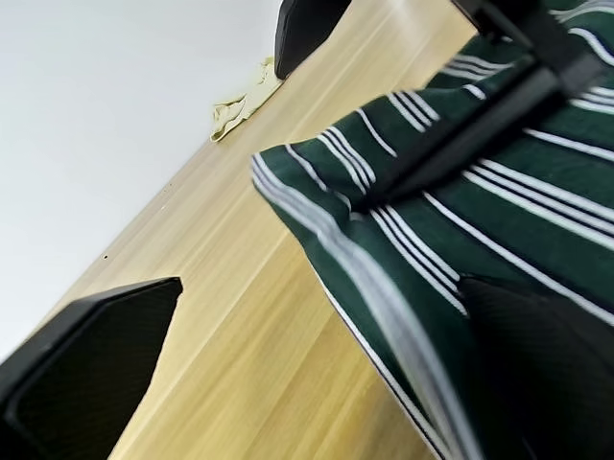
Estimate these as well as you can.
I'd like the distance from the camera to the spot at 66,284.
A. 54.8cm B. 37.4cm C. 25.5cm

A. 54.8cm

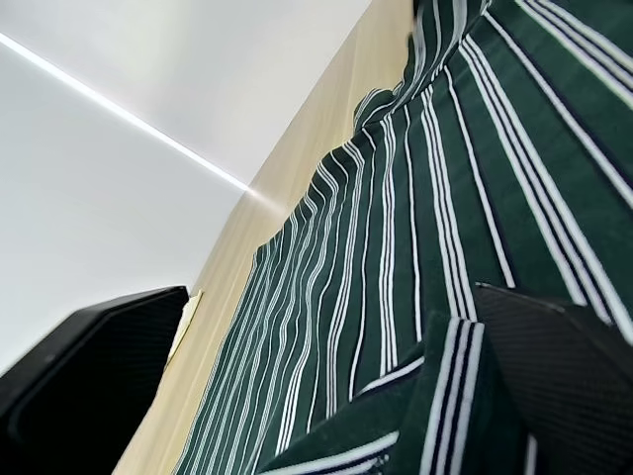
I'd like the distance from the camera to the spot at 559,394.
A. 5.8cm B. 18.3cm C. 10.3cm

A. 5.8cm

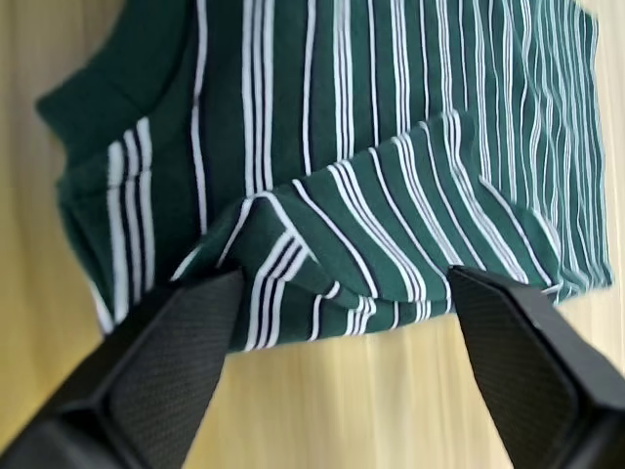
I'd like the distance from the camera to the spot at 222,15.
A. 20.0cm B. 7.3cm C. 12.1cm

C. 12.1cm

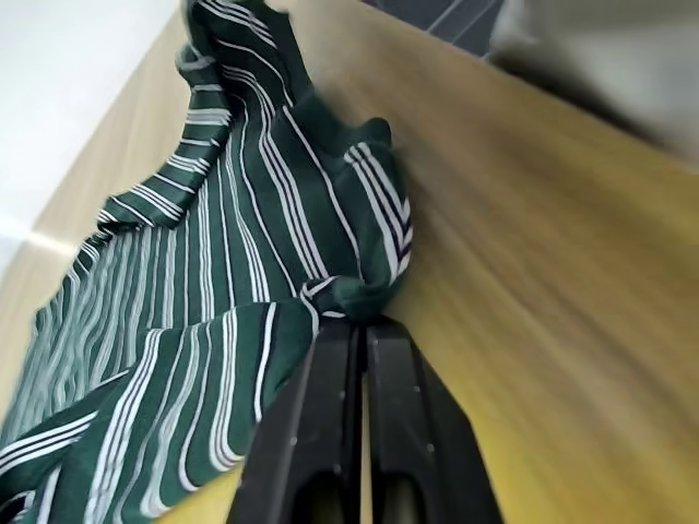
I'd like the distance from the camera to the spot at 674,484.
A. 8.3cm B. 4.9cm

A. 8.3cm

